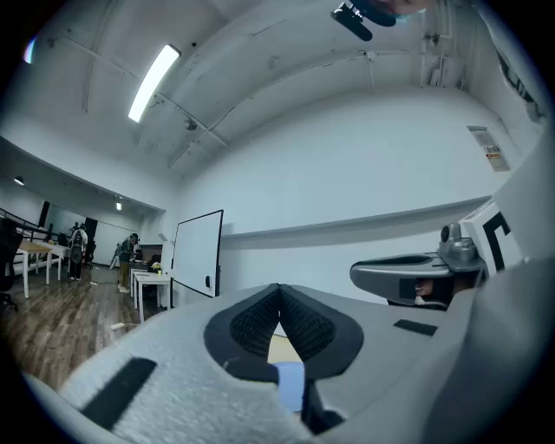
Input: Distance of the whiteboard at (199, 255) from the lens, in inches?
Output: approximately 53.3 in
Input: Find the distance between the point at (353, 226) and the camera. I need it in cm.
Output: approximately 97.8 cm
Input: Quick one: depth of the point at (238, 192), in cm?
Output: approximately 153.0 cm
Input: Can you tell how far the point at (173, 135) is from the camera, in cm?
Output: approximately 189.1 cm
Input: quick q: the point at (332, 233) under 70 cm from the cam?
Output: nope
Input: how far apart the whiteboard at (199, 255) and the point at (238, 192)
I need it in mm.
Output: approximately 875 mm
